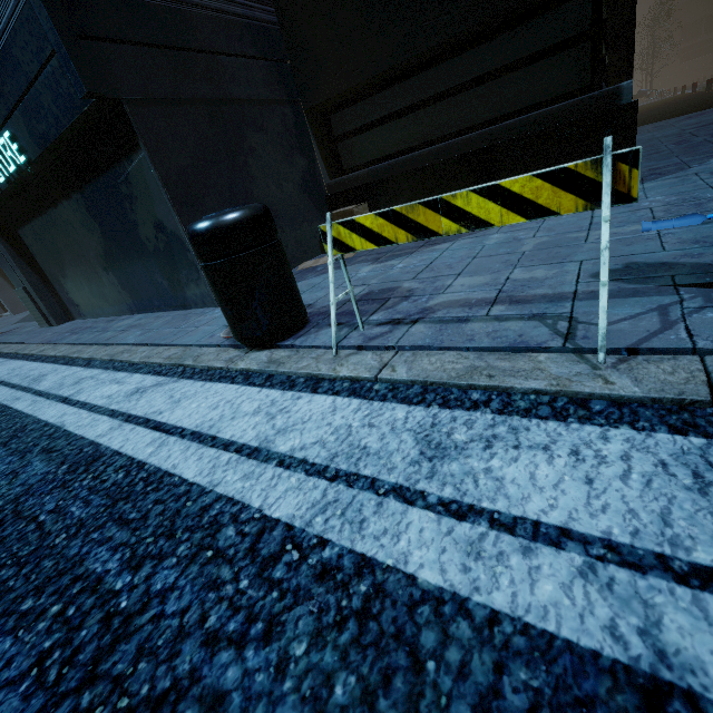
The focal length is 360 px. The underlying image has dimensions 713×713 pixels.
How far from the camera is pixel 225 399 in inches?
84.4

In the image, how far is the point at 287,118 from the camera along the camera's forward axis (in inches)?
204

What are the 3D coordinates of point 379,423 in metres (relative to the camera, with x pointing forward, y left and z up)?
(1.51, -0.10, -0.29)

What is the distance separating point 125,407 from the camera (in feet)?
8.05

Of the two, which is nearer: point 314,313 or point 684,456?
point 684,456

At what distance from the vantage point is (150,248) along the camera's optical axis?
14.7ft

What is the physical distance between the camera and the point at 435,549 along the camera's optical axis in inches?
37.5

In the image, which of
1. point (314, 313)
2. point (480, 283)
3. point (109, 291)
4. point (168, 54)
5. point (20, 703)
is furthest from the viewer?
point (109, 291)

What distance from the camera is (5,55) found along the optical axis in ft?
11.9

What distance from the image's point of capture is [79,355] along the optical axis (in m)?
4.21

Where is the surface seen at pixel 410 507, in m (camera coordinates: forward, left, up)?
(1.09, -0.17, -0.46)

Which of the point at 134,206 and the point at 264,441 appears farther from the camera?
the point at 134,206

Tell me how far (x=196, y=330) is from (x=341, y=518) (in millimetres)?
3050

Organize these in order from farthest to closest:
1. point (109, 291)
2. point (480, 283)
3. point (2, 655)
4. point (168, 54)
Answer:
point (109, 291) > point (168, 54) > point (480, 283) > point (2, 655)

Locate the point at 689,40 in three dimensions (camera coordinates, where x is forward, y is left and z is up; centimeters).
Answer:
(5969, -5568, 5288)

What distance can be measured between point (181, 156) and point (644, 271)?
438 cm

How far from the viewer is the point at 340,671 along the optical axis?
0.77 metres

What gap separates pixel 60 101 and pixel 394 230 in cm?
403

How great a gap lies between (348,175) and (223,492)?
539 cm

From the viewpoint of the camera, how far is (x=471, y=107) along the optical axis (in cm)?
474

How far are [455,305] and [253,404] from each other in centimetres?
138

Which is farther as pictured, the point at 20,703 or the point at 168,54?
the point at 168,54

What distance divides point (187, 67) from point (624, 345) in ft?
16.4
